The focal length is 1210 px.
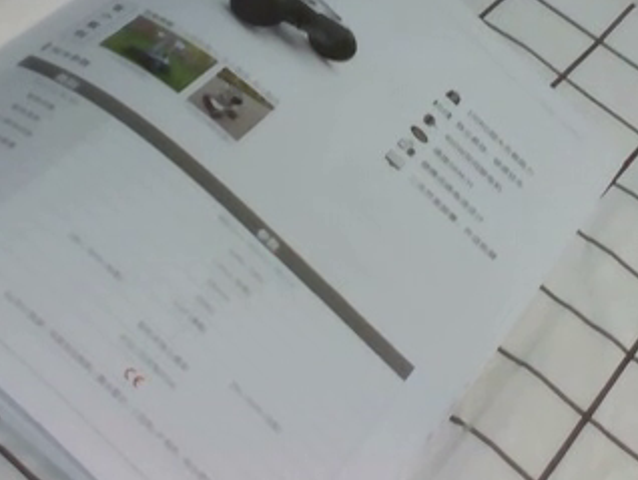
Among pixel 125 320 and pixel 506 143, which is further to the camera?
pixel 506 143

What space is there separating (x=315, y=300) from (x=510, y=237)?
0.098m

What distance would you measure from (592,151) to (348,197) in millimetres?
132

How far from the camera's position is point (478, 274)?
1.508 feet

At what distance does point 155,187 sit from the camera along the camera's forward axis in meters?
0.411

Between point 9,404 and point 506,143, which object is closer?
point 9,404

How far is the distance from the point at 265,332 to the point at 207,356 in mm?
24

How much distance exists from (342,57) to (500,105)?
0.075 metres

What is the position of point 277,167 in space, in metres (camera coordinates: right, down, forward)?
(-0.015, -0.026, 0.441)

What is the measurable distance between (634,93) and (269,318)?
24.0 cm

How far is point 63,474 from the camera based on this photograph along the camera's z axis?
36.7cm

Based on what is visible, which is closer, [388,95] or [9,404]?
[9,404]

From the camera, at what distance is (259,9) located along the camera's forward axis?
0.484 meters

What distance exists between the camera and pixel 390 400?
41.3 cm

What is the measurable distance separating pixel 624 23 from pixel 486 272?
189 mm

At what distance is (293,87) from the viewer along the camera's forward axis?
1.532 ft

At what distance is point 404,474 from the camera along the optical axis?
1.320ft

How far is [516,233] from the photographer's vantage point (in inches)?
18.89

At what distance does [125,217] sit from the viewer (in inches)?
15.74

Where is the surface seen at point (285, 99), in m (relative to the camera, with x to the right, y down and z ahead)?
(-0.013, -0.054, 0.461)

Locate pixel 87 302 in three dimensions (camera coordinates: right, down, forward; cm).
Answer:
(-7.2, 1.9, 37.7)
